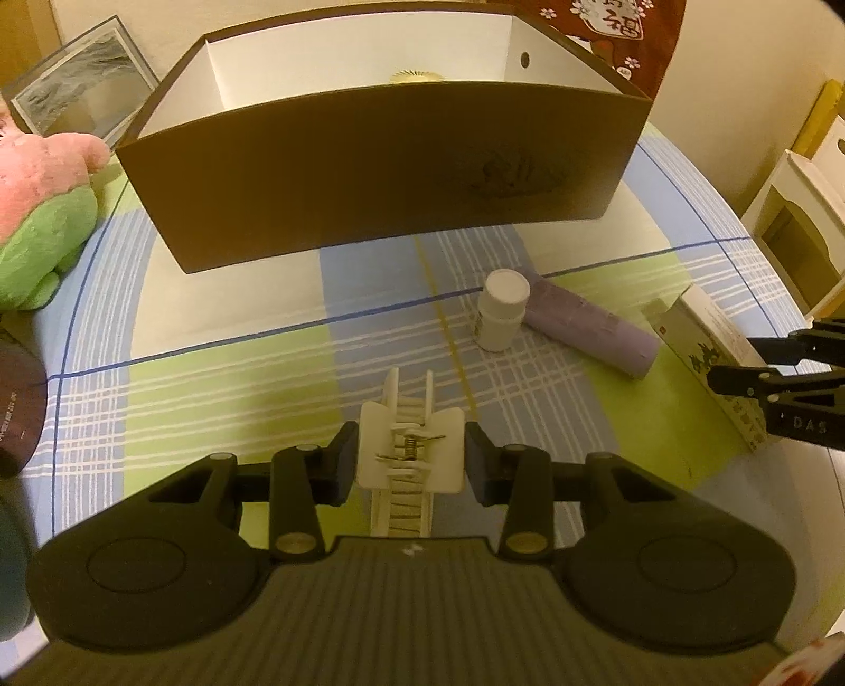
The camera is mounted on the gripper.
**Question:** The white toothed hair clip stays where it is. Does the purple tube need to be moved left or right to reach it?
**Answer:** Left

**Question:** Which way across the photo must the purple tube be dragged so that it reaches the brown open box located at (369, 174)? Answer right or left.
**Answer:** Left

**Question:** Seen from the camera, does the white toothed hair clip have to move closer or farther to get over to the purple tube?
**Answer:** Farther

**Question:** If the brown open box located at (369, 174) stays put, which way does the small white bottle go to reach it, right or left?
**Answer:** Left

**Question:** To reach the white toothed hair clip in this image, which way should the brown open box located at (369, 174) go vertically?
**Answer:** Down

